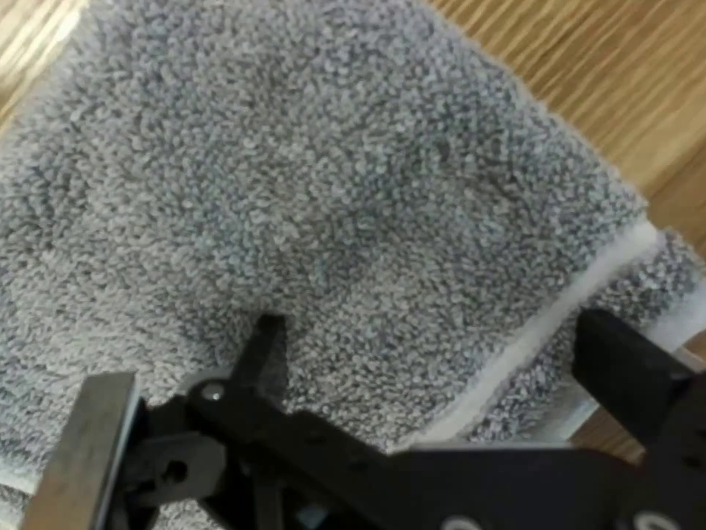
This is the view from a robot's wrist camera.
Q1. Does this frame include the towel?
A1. yep

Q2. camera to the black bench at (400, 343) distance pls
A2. not visible

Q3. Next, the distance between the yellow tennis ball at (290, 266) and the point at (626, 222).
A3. yellow tennis ball not found

